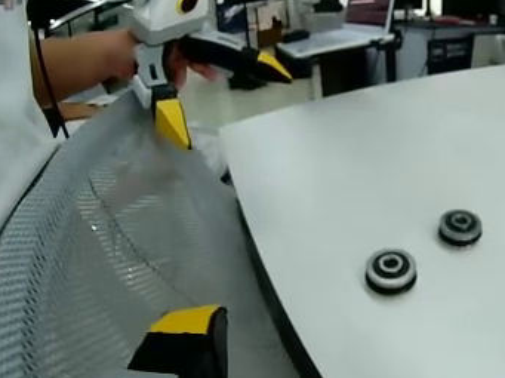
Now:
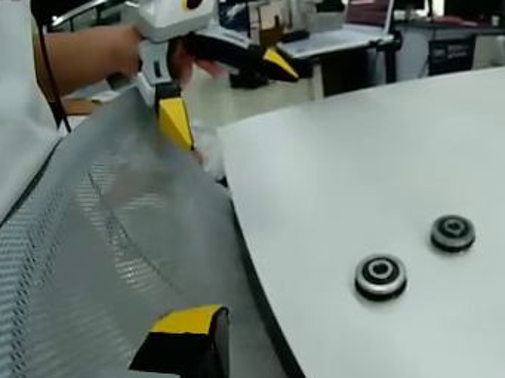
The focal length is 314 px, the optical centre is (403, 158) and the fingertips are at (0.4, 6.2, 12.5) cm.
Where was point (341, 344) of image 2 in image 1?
[353, 339]
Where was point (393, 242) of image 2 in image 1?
[401, 236]
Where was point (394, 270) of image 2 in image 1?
[404, 264]
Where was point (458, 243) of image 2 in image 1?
[466, 237]
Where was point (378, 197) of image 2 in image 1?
[383, 194]
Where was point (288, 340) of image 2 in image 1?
[299, 337]
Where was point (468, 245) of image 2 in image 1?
[475, 239]
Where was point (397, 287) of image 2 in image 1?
[407, 281]
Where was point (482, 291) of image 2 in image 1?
[489, 284]
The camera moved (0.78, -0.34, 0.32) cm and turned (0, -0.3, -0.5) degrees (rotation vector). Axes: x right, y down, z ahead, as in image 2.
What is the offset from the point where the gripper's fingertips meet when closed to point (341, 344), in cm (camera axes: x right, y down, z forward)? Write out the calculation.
In image 1: (353, 339)
Lens distortion: too large to triangulate
Depth by eye ~ 20.3 cm
Right of the camera ~ -4.7 cm
Down from the camera ~ 14.0 cm
From the fingertips = (right, down, depth) - fingertips = (-4.7, 14.0, 20.3) - (0.4, 6.2, 12.5) = (-5.1, 7.8, 7.8) cm
Between the fingers? no
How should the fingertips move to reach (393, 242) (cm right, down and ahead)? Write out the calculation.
In image 1: (401, 236)
Lens distortion: small
Without the rotation = (401, 236) rotated by (0, 0.3, 0.5) degrees = (402, 236)
Parallax in x = 402 - 393 = 9 px, too small to triangulate
Depth by eye ~ 30.3 cm
Right of the camera ~ -1.0 cm
Down from the camera ~ 8.3 cm
From the fingertips = (right, down, depth) - fingertips = (-1.0, 8.3, 30.3) - (0.4, 6.2, 12.5) = (-1.4, 2.1, 17.8) cm
Between the fingers? no
